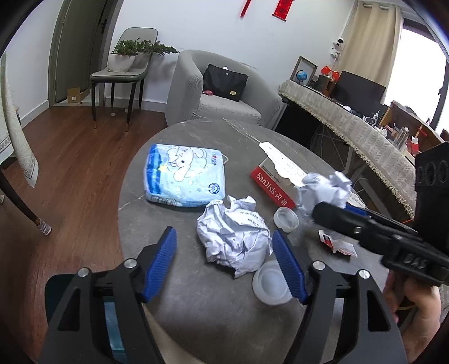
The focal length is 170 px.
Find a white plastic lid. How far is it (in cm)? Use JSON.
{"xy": [286, 219], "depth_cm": 19.0}
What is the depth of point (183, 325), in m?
0.086
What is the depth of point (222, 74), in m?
1.079
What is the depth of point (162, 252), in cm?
8.8
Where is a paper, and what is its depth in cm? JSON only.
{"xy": [234, 235], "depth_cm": 11.8}
